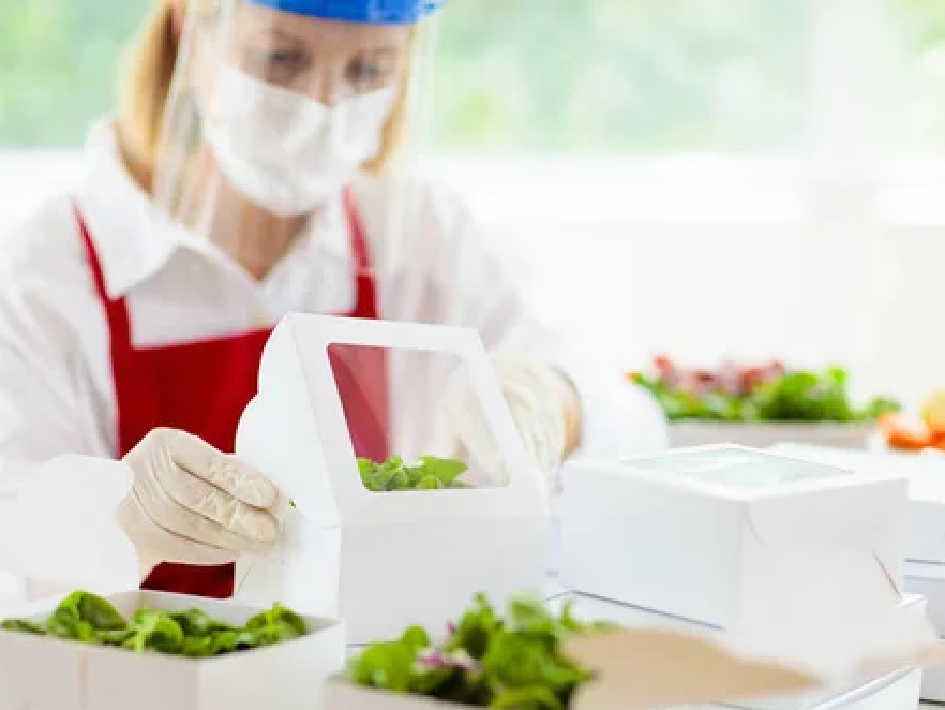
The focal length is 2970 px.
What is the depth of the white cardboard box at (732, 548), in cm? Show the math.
Opposite edges: (558, 528), (906, 541)
Real span: about 18.7 cm
Span in the image = sqrt((906 - 558)^2 + (541 - 528)^2) = 348 px
Distance = focal length * real span / span in the image = 2970 * 18.7 / 348 = 159.6 cm
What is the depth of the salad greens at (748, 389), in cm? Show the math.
Opposite edges: (639, 385), (894, 400)
Real span: about 22.6 cm
Span in the image = sqrt((894 - 639)^2 + (400 - 385)^2) = 255 px
Distance = focal length * real span / span in the image = 2970 * 22.6 / 255 = 263.2 cm
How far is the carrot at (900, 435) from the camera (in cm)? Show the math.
Opposite edges: (877, 428), (930, 435)
Real span: about 4.6 cm
Span in the image = sqrt((930 - 877)^2 + (435 - 428)^2) = 53 px
Distance = focal length * real span / span in the image = 2970 * 4.6 / 53 = 257.8 cm
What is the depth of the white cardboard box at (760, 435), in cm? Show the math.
Opposite edges: (668, 433), (871, 436)
Real span: about 17.5 cm
Span in the image = sqrt((871 - 668)^2 + (436 - 433)^2) = 203 px
Distance = focal length * real span / span in the image = 2970 * 17.5 / 203 = 256.0 cm
